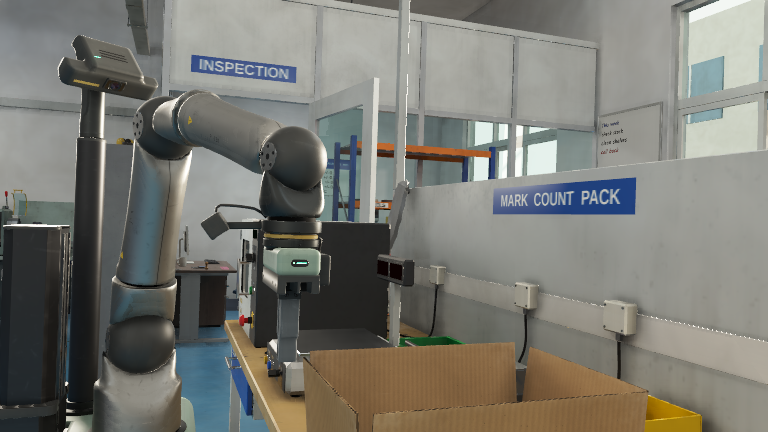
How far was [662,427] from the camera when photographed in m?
1.027

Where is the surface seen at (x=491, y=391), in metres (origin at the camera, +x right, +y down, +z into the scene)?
(0.171, 0.280, 0.943)

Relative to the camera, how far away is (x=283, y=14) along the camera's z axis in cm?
469.4

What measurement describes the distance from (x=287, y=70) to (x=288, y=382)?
3.694m

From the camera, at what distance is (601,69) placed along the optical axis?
5.664 m

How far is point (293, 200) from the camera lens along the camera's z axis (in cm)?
66.6

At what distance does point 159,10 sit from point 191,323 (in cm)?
426.9

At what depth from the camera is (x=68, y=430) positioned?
3.396 ft

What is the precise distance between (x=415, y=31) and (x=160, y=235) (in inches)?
175.56

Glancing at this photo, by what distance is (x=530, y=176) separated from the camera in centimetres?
164.7

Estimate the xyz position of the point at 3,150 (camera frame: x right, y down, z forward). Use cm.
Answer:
(-456.2, -78.5, 709.3)

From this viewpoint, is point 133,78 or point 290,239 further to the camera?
point 133,78

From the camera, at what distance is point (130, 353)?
38.95 inches

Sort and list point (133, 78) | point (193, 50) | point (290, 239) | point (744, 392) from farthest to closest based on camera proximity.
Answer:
1. point (193, 50)
2. point (133, 78)
3. point (744, 392)
4. point (290, 239)

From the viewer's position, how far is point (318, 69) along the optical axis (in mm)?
4775

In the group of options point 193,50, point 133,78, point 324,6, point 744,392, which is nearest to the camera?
point 744,392

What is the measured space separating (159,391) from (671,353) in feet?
3.151

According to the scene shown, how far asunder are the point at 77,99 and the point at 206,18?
148.60 inches

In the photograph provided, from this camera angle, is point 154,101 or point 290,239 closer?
point 290,239

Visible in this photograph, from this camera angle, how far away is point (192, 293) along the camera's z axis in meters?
5.860

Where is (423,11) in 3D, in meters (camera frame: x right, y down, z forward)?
(0.548, -2.838, 8.210)

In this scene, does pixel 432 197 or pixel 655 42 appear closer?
pixel 432 197

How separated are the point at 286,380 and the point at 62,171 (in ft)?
23.138
